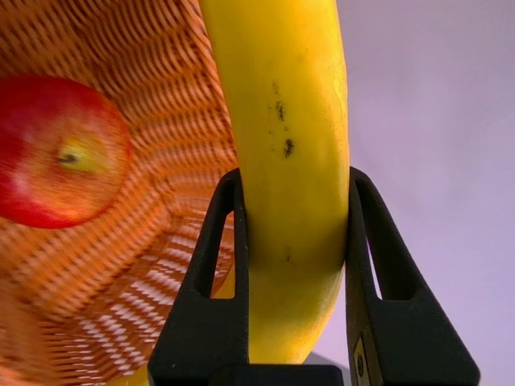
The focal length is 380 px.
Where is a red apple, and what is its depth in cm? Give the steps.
Location: (38, 149)
Edges: (4, 217), (72, 80)
Span in the image = √((72 - 4)² + (217 - 80)²) = 153 px
Actual span ≈ 6.9 cm
Depth = focal length · actual span / span in the image = 380 · 6.9 / 153 = 17.1 cm
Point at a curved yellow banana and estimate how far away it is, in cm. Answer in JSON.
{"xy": [289, 135], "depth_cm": 9.2}
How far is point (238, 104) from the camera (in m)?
0.094
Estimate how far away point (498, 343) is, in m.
0.466
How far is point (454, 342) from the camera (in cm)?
7.2
